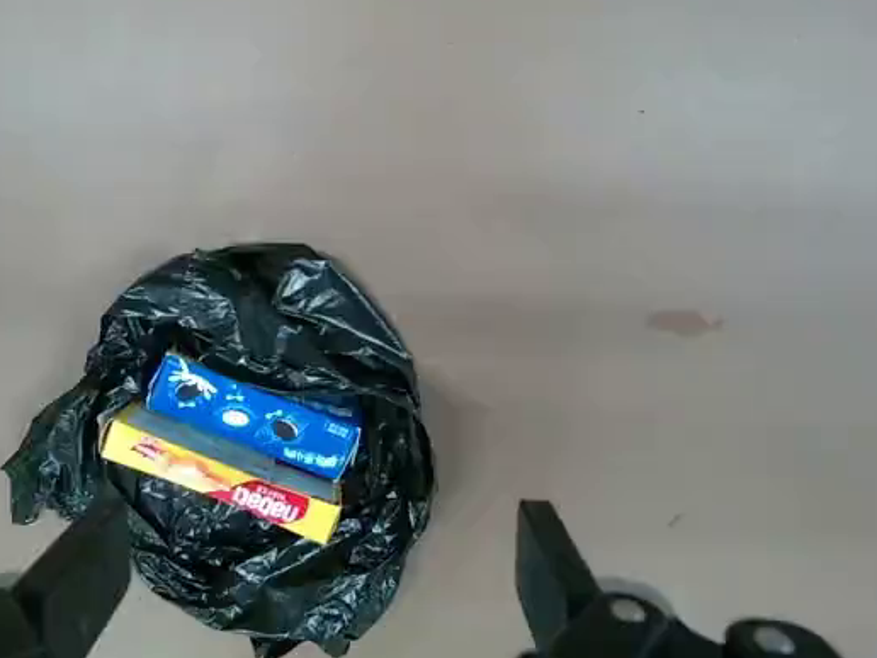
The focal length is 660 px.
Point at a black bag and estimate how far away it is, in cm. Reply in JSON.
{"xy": [274, 317], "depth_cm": 49.9}
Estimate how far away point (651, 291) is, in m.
0.596
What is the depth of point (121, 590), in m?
0.138
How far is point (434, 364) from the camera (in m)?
0.611
